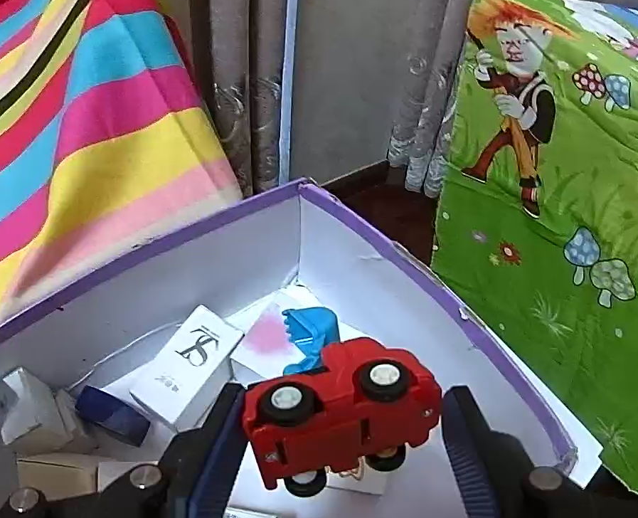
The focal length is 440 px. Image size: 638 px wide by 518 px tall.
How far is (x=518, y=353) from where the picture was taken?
554 millimetres

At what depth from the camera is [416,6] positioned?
794 millimetres

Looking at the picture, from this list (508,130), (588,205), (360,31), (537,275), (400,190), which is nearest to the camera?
(588,205)

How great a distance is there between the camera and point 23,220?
0.821ft

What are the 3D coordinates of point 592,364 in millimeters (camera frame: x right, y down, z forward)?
(325, 124, 436)

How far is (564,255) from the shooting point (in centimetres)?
42.9

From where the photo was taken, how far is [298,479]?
0.11 meters

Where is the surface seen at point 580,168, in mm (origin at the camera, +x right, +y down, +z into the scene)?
(258, -93, 373)

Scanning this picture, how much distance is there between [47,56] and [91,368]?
0.32 m

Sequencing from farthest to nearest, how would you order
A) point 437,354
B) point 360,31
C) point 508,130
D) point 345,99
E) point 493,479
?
point 345,99
point 360,31
point 508,130
point 437,354
point 493,479

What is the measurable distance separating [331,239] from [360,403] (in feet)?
0.65

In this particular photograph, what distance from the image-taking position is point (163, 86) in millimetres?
280

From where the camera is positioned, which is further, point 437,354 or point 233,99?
point 233,99

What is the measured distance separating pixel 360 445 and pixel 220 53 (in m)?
0.65

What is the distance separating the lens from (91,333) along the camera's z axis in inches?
10.04

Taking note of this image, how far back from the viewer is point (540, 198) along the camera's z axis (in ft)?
1.42

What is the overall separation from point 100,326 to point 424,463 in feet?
0.78

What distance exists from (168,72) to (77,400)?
9.48 inches

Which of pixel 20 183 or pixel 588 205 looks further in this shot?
pixel 588 205

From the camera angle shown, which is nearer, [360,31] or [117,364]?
[117,364]

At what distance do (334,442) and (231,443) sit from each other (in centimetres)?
2.7

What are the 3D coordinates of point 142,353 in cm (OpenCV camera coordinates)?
(-13.3, 6.9, 30.3)

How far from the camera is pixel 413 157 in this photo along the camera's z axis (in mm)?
1050
